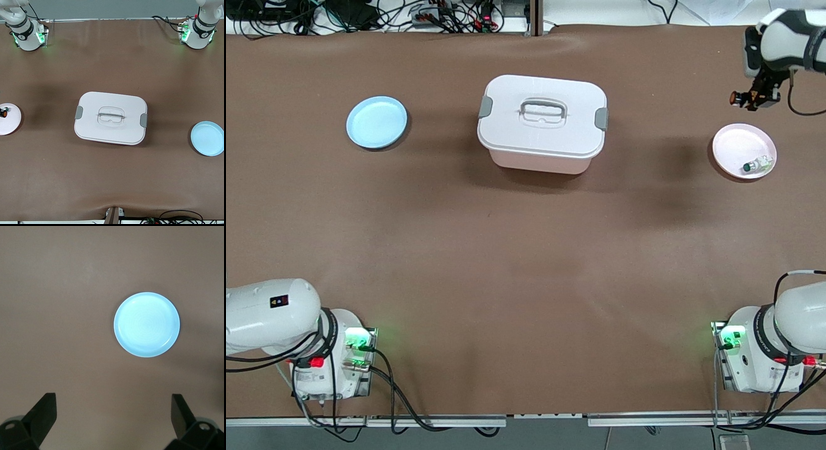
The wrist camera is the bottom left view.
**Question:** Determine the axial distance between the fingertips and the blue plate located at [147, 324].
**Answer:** About 40.8 cm.

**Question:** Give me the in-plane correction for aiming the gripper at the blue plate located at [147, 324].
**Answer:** Roughly 7.3 cm right and 4.5 cm up.

